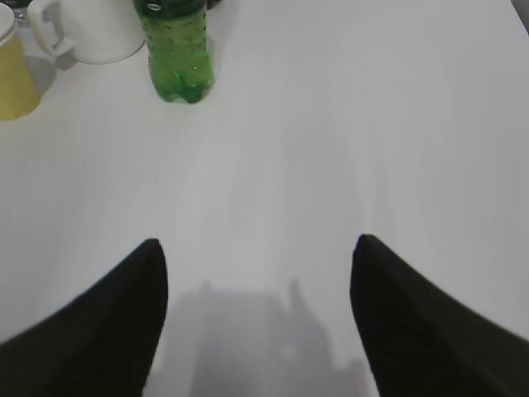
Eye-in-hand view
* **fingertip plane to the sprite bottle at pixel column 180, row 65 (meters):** 0.274
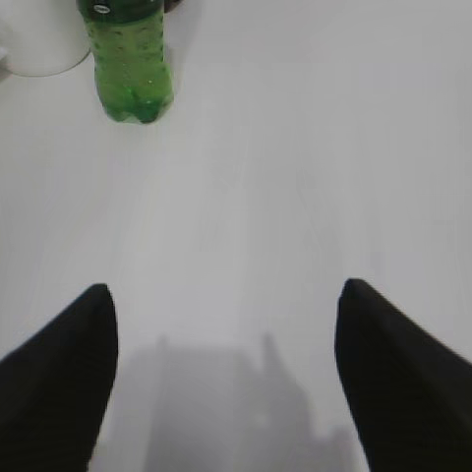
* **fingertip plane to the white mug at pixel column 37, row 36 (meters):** 0.319
